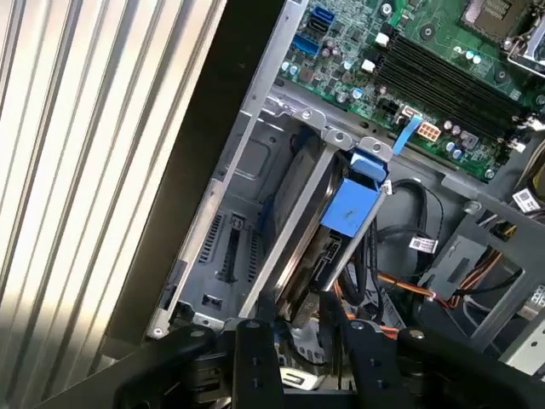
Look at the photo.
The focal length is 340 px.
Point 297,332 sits 0.208 meters from the camera.
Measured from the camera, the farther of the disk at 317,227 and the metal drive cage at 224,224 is the metal drive cage.
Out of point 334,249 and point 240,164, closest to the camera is point 334,249.
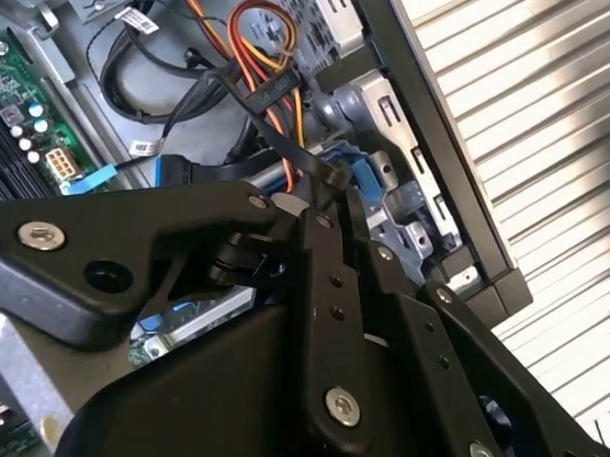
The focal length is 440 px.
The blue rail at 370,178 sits 0.181 meters from the camera.
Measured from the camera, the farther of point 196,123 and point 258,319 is point 196,123.
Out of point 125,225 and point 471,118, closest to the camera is point 125,225.
